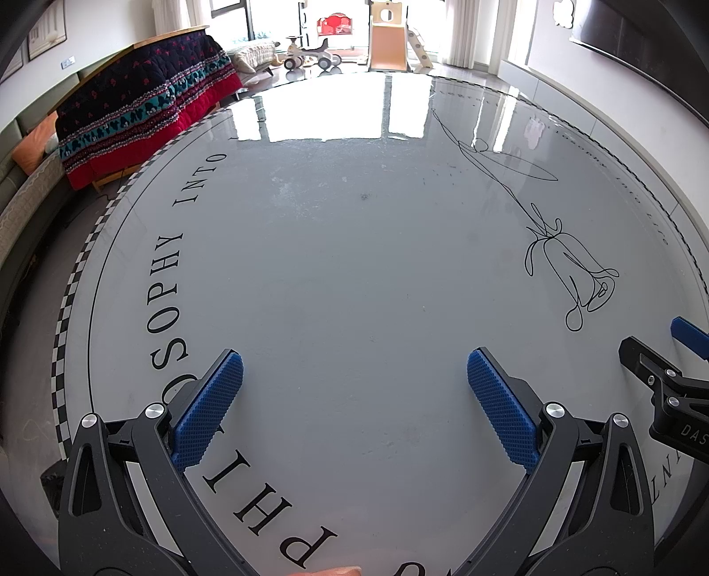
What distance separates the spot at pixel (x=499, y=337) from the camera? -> In this image, the depth of the spot at pixel (x=499, y=337) is roughly 11.7 centimeters.
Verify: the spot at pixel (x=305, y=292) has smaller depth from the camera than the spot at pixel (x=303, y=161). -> Yes
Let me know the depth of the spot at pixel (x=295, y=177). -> From the viewpoint of this photo, the spot at pixel (x=295, y=177) is 19.0 centimeters away.
